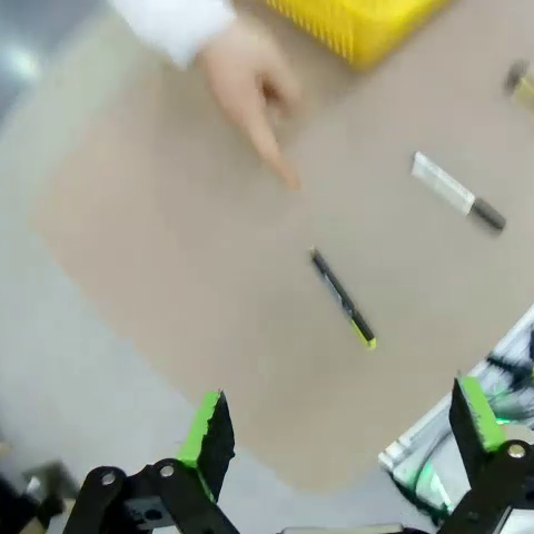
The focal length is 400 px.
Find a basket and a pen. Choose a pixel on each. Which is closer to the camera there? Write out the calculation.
Basket: pixel (359, 28), depth ≈ 33.6 cm
Pen: pixel (332, 283), depth ≈ 45.3 cm
Compare the depths: 33.6 < 45.3
Closer to the camera: basket
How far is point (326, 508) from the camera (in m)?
1.339
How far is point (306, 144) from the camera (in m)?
0.448
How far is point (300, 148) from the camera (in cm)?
44.8
